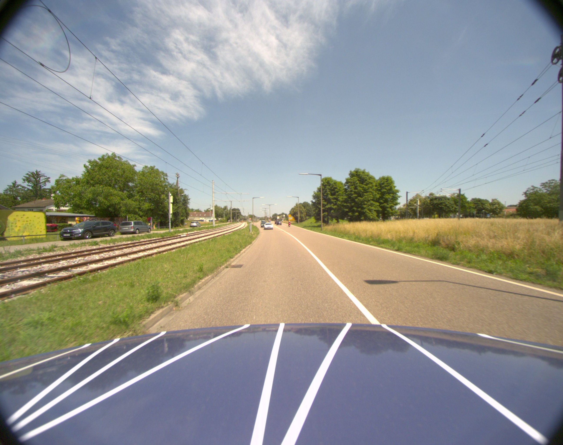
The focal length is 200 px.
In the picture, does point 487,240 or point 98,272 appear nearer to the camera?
point 98,272

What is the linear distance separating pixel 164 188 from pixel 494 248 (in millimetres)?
43826

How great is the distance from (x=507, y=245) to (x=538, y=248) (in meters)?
0.78

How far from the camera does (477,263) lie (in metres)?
6.70

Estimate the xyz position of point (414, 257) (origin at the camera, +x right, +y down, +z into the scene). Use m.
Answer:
(5.71, 1.42, 8.58)

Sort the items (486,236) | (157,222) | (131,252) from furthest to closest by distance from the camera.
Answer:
(157,222) → (131,252) → (486,236)

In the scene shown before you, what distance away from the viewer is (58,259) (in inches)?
362

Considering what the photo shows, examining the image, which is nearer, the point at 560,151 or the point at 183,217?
the point at 560,151

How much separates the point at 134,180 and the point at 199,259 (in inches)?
1678

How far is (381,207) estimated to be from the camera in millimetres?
39525

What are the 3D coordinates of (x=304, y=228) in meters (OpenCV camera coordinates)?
(4.88, 0.87, 44.19)

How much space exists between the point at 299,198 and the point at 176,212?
1320 inches

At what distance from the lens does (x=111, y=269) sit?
21.2ft

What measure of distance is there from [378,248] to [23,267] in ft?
54.2

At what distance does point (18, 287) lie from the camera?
5266 mm

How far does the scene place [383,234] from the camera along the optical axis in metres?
14.8

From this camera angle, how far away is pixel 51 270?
276 inches

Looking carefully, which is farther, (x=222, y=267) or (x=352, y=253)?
(x=352, y=253)

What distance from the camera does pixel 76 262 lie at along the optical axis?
846 cm

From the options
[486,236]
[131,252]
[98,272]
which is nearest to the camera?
[98,272]

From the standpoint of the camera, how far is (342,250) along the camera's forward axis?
11784 mm

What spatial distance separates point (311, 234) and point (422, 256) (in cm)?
1868

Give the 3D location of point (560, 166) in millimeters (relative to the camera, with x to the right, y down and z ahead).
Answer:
(9051, -1882, 6436)
